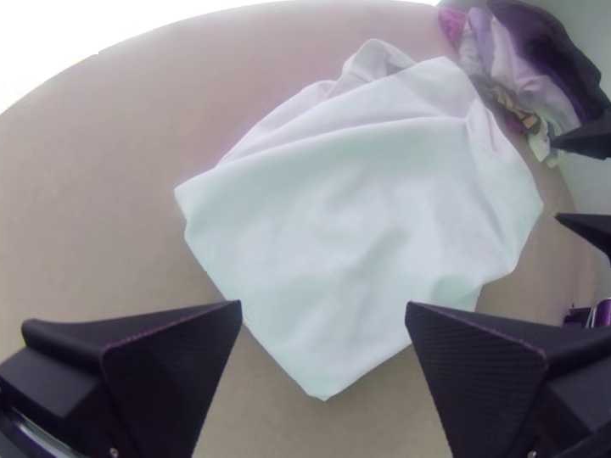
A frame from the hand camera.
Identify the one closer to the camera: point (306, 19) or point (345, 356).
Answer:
Point (345, 356)
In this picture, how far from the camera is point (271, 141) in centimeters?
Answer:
19.7 cm
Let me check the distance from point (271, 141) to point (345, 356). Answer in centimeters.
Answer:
15.4 cm
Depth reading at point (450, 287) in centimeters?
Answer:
18.3 cm
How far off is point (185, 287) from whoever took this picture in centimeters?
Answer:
19.6 cm
